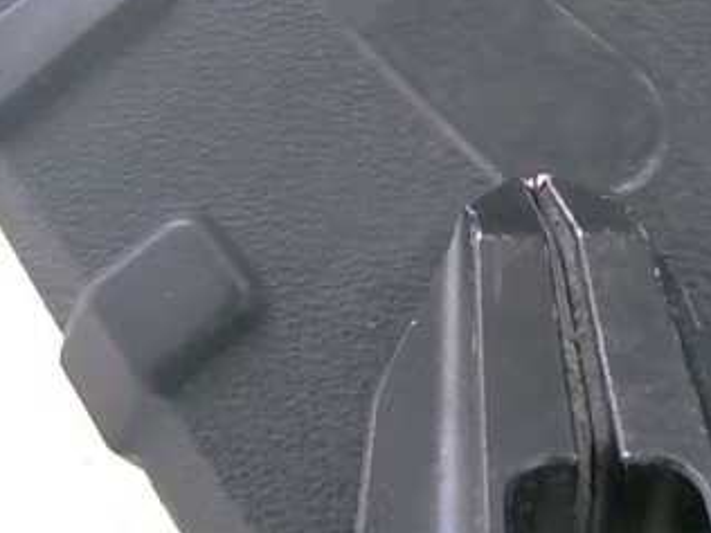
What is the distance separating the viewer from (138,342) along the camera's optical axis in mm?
113

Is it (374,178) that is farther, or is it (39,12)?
(39,12)

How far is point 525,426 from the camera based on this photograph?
61 millimetres

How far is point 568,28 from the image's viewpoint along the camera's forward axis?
11.4 centimetres

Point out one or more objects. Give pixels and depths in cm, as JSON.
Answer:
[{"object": "lid", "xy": [419, 3], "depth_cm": 12.1}]

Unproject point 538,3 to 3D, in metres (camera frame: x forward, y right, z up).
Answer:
(0.117, 0.025, 0.036)

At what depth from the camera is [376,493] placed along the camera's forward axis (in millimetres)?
63

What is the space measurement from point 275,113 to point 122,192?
2.3 centimetres

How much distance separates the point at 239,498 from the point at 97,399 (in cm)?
2.5

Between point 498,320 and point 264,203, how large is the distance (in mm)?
55

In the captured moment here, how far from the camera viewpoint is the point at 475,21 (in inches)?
4.64

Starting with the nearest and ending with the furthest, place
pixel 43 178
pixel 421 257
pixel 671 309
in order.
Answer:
pixel 671 309
pixel 421 257
pixel 43 178

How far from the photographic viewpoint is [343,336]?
107 millimetres

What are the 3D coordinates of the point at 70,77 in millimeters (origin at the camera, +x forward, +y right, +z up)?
(133, -42, 28)

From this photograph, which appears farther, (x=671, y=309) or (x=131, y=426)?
(x=131, y=426)

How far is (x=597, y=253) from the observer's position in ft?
0.25

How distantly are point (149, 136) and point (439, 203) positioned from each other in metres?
0.04

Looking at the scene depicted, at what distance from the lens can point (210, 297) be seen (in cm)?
11.3
